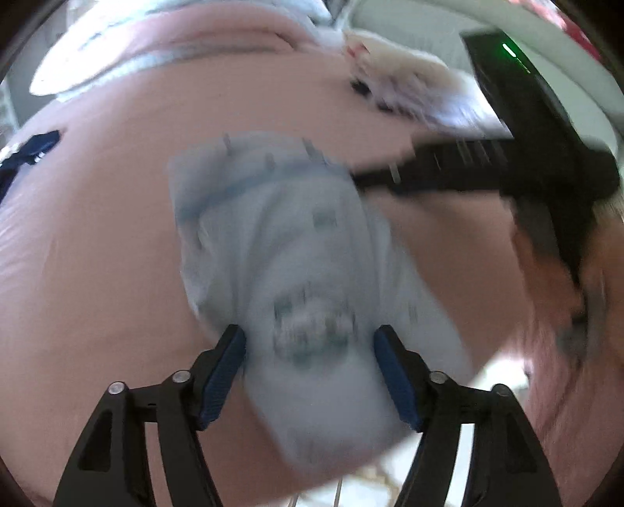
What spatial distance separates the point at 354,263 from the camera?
0.129m

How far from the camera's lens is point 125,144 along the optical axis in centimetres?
19.1

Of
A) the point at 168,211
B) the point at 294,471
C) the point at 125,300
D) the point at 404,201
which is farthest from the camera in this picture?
the point at 404,201

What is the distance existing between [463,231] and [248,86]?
35.8cm

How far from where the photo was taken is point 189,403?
2.54 inches

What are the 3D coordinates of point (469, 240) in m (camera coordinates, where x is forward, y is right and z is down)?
(0.186, 0.149, -0.024)

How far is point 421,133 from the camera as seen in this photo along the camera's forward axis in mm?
285

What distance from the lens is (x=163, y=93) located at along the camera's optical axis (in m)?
0.270

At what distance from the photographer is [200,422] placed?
0.060 meters

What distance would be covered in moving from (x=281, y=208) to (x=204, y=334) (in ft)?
0.268

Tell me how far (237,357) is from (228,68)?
53.1 centimetres

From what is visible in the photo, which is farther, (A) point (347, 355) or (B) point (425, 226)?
(B) point (425, 226)

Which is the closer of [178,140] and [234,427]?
[234,427]

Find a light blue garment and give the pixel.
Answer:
(296, 273)

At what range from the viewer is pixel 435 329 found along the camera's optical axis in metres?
0.125

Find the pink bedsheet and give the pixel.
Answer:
(97, 253)

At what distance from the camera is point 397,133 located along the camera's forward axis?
26.7 centimetres

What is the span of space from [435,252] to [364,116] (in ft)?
0.732

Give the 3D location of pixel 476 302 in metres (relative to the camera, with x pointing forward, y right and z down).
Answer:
(0.153, 0.131, 0.028)
